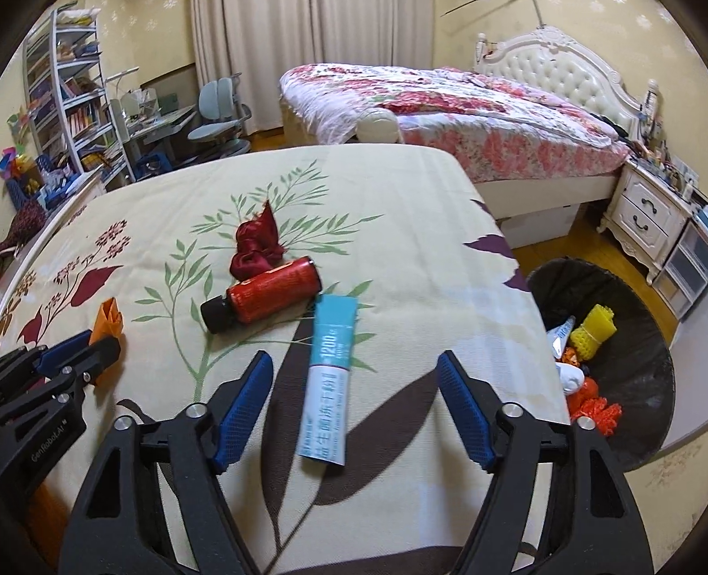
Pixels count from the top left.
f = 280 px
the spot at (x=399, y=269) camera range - 0.182 meters
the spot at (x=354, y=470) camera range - 0.102 meters
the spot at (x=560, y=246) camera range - 1.150 meters
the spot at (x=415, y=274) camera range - 0.178 meters
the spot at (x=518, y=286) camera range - 0.173 meters
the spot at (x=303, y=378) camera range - 0.132 meters
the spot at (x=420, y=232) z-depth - 0.210 meters
